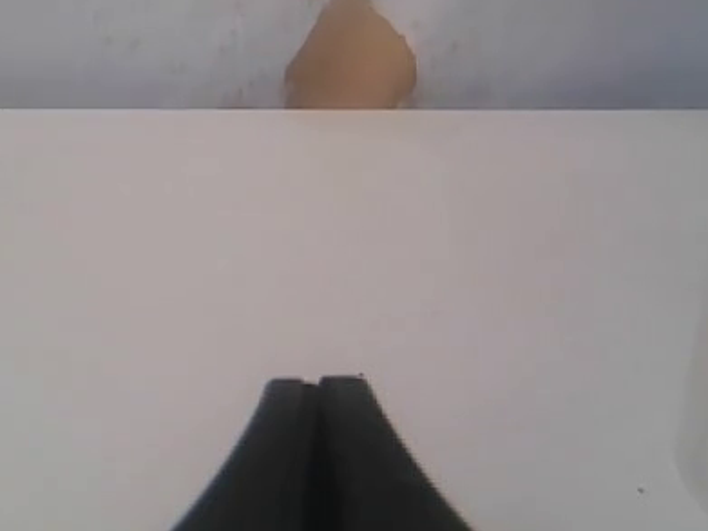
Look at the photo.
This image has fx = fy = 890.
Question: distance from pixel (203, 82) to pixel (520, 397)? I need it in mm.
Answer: 401

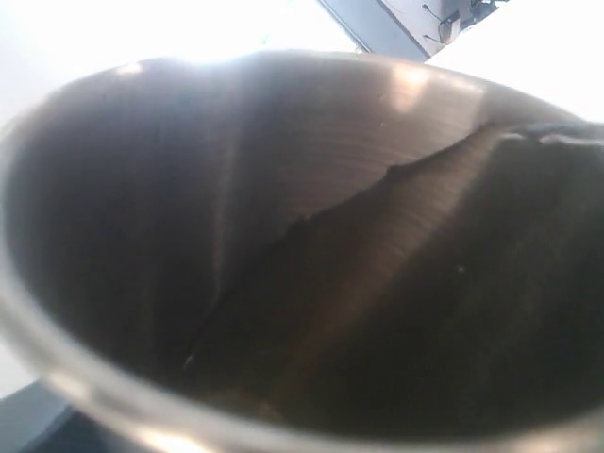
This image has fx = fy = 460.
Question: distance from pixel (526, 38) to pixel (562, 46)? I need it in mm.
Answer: 73

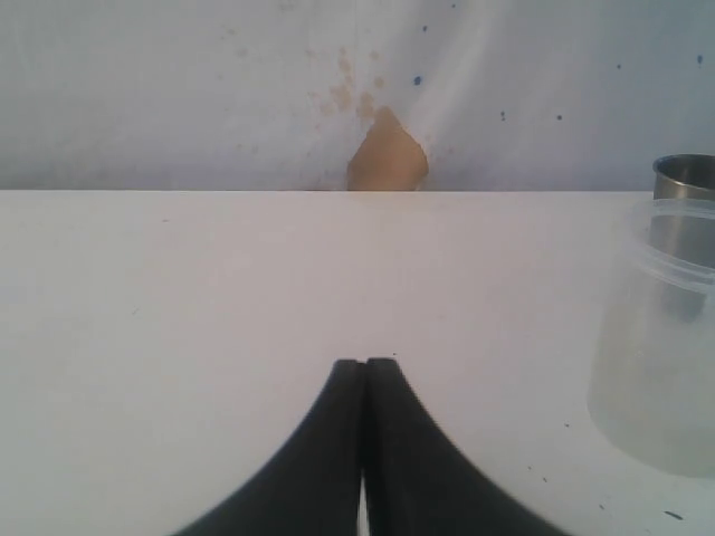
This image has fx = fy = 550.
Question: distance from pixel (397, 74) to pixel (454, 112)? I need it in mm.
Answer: 84

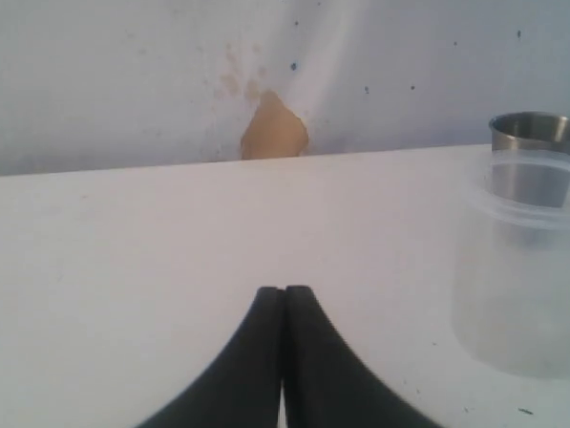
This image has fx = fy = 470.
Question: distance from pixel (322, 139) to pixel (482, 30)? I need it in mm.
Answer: 286

